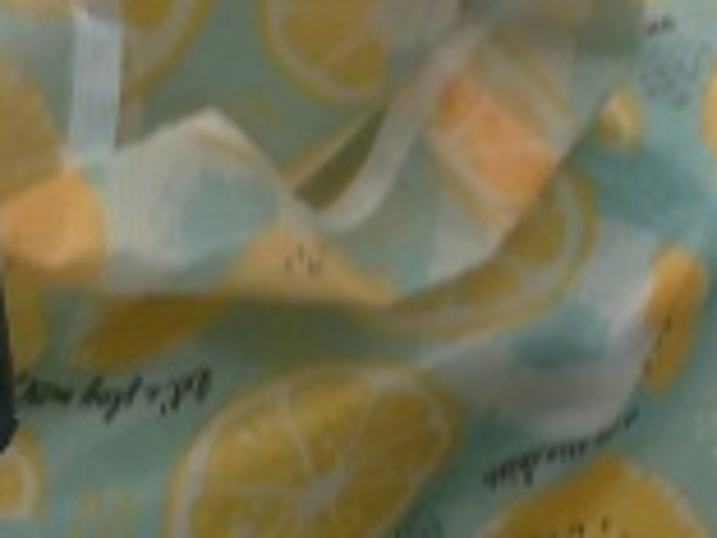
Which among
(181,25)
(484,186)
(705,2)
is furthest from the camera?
(705,2)

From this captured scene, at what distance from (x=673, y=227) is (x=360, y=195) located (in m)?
0.058

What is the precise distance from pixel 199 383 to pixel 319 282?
3.1 cm

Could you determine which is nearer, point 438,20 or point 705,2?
point 438,20

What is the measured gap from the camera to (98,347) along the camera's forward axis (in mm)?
175

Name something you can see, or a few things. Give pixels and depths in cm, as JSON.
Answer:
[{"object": "bag", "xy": [337, 310], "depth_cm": 16.6}]

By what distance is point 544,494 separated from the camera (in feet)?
0.600

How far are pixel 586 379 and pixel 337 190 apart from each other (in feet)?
0.177

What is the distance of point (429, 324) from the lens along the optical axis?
0.551 ft

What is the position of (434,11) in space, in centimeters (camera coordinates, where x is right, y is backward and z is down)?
(1.2, -16.0, -4.2)

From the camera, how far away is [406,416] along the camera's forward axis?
0.170m

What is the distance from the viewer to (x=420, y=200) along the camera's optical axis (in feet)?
0.548

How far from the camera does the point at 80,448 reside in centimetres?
17.1

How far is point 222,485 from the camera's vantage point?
16.6 centimetres

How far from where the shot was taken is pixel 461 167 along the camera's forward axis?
16.9cm

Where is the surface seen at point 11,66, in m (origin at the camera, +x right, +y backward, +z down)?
(-0.049, -0.140, -0.029)

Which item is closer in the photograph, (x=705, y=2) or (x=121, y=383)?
(x=121, y=383)

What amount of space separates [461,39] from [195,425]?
78 mm
